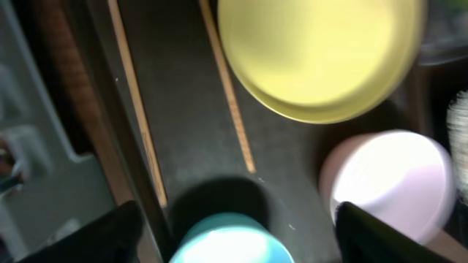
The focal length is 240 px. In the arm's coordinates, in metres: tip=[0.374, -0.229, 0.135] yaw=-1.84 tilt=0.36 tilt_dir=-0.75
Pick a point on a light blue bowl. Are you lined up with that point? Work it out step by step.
Light blue bowl: pixel (223, 245)
Spot straight below the gripper: (209, 148)
Error right in the image ≈ 0.012 m
Error up in the image ≈ -0.101 m
Image right, in the arm's axes = (cos(yaw), sin(yaw)) = (cos(-1.84), sin(-1.84)) = (-0.266, -0.964)
Image up, in the arm's axes = (-sin(yaw), cos(yaw)) = (0.964, -0.266)
Move = error right × image right + error up × image up = 0.012 × (-0.266, -0.964) + (-0.101) × (0.964, -0.266) = (-0.101, 0.015) m
New position = tip + move = (0.374, -0.229) + (-0.101, 0.015) = (0.273, -0.214) m
Length of the move = √((-0.101)² + 0.015²) = 0.102 m
Lined up (within 0.02 m)? 0.102 ≥ 0.02, so no
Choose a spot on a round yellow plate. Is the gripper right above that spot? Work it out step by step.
Round yellow plate: pixel (320, 53)
Spot straight below the gripper: (209, 148)
Error right in the image ≈ 0.106 m
Error up in the image ≈ 0.090 m
Image right, in the arm's axes = (cos(yaw), sin(yaw)) = (cos(-1.84), sin(-1.84)) = (-0.266, -0.964)
Image up, in the arm's axes = (-sin(yaw), cos(yaw)) = (0.964, -0.266)
Move = error right × image right + error up × image up = 0.106 × (-0.266, -0.964) + 0.090 × (0.964, -0.266) = (0.059, -0.126) m
New position = tip + move = (0.374, -0.229) + (0.059, -0.126) = (0.433, -0.355) m
Length of the move = √(0.059² + (-0.126)²) = 0.139 m
Lined up (within 0.02 m)? 0.139 ≥ 0.02, so no
